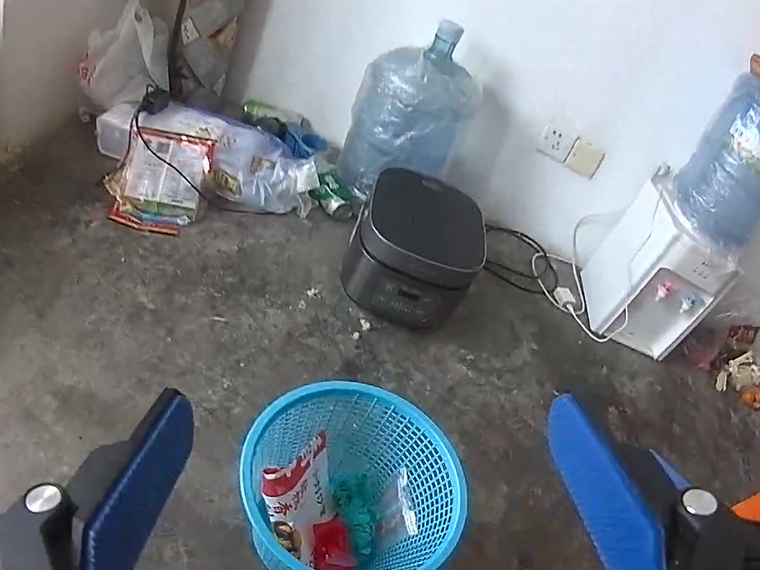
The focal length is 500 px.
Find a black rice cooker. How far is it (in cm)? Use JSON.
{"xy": [414, 249], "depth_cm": 86.1}
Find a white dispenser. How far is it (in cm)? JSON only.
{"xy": [659, 273], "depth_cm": 104.7}
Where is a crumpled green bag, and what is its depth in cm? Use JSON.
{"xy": [357, 501], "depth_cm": 64.1}
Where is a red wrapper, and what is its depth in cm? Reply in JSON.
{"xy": [332, 546], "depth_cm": 58.0}
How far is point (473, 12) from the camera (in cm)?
108.2
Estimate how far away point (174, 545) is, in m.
0.56
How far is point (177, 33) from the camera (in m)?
1.14
